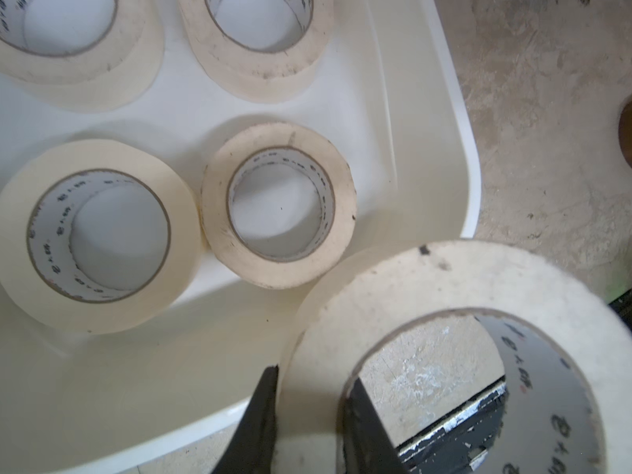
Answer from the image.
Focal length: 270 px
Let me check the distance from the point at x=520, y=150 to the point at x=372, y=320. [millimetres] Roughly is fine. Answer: 326 millimetres
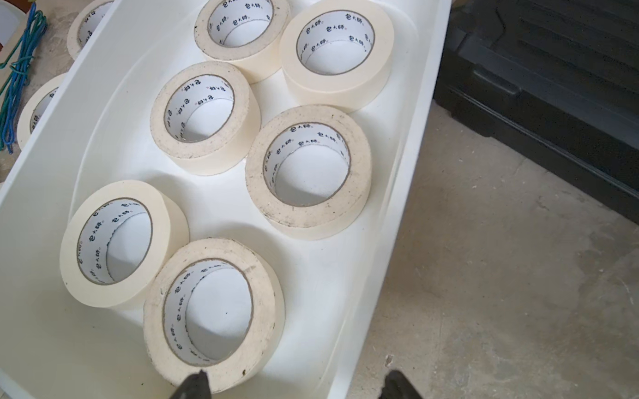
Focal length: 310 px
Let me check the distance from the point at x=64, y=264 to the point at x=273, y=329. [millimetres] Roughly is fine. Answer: 213 millimetres
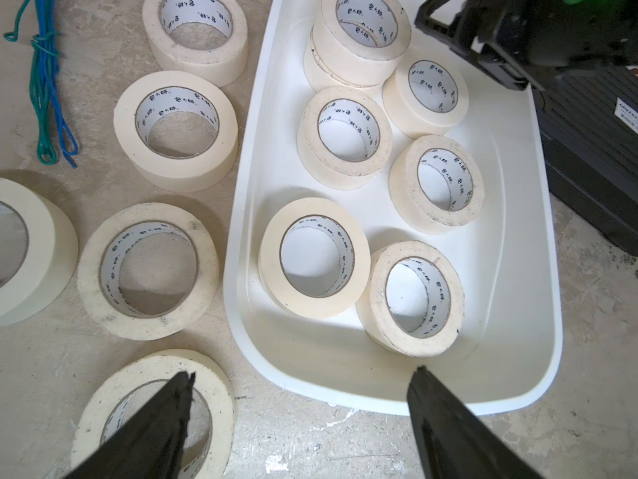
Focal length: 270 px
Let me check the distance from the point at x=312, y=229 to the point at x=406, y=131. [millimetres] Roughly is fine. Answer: 196 millimetres
